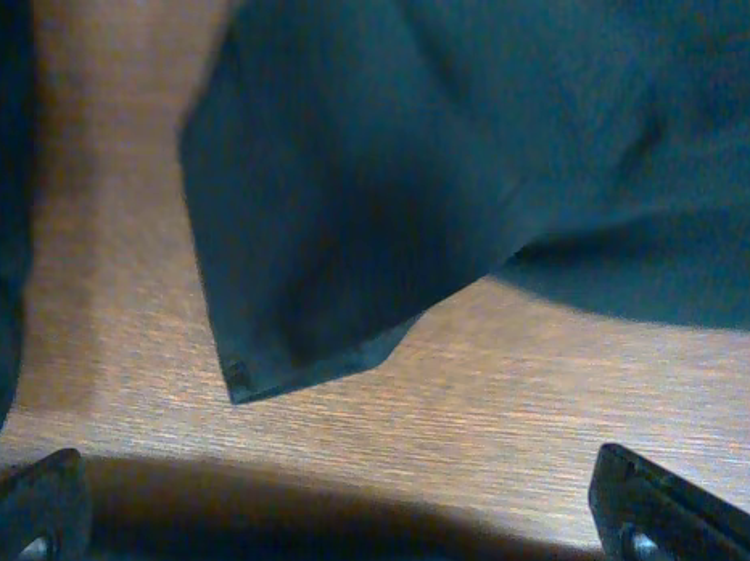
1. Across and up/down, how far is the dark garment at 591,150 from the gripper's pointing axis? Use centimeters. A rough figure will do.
right: 8 centimeters, up: 4 centimeters
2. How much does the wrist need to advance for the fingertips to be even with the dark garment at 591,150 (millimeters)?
93 millimeters
